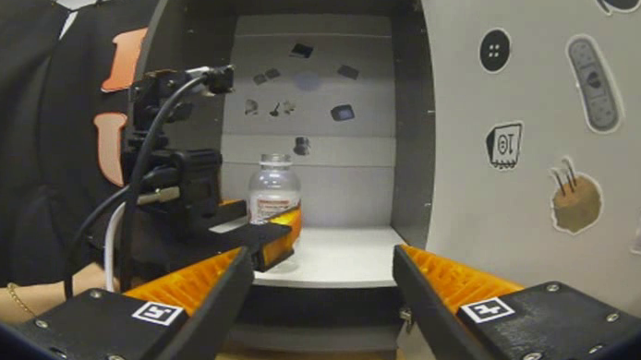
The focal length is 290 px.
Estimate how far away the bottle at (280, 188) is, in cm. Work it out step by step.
Physical size: about 6.5 cm
Edge pixels: (248, 188), (299, 188)
Size in the image = 299 - 248 = 51 px
Depth = focal length * physical size / size in the image = 290 * 6.5 / 51 = 37.0 cm
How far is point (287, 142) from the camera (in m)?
0.65
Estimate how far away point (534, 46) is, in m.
0.15
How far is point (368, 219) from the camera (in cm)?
62.7
